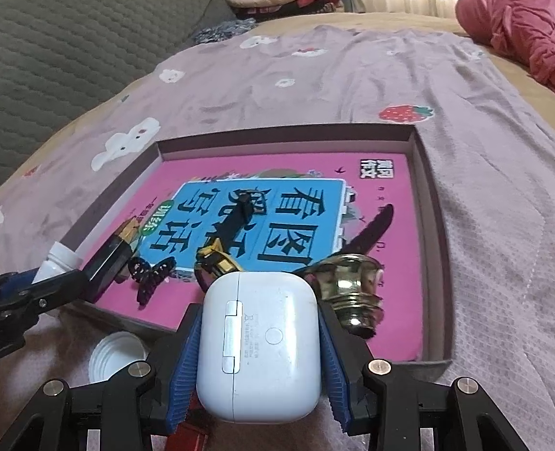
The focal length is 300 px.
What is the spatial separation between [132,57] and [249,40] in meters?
0.452

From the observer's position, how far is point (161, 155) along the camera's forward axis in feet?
1.158

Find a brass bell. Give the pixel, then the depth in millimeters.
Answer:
(352, 294), 132 millimeters

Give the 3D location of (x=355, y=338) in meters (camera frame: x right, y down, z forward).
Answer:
(0.026, 0.037, 0.091)

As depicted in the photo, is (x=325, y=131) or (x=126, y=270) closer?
(x=126, y=270)

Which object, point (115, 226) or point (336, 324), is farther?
point (115, 226)

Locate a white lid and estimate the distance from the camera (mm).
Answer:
[117, 354], 173 mm

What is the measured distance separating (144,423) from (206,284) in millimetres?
111

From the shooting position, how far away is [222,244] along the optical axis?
0.663 ft

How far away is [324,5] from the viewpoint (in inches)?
59.56

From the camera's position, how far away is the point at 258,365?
0.090m

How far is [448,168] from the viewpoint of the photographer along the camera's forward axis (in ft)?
0.806

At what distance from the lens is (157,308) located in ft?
0.626

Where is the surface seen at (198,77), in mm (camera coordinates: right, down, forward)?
(-182, -350, 629)

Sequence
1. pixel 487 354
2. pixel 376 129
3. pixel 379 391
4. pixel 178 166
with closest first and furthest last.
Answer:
1. pixel 379 391
2. pixel 487 354
3. pixel 376 129
4. pixel 178 166

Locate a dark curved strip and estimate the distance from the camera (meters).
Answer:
(370, 233), 0.185 meters

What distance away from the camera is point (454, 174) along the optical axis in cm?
23.8

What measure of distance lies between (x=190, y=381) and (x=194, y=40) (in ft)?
4.913

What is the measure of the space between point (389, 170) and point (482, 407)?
8.98 inches

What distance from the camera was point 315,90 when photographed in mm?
435
